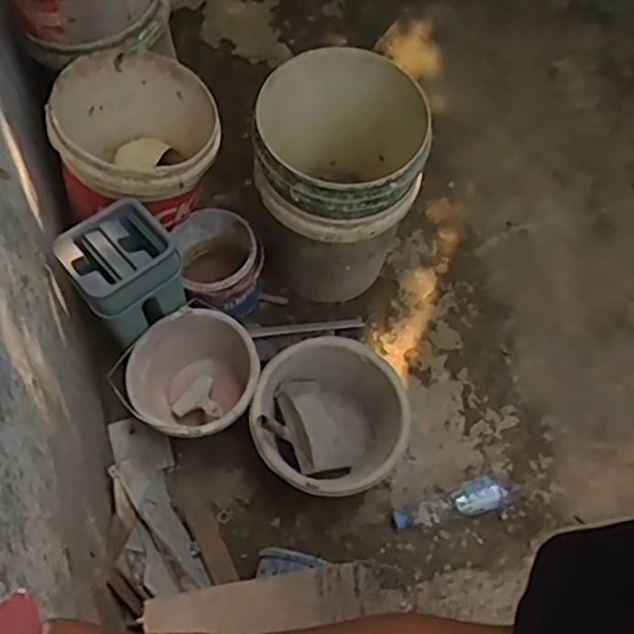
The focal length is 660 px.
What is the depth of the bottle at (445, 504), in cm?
133.8
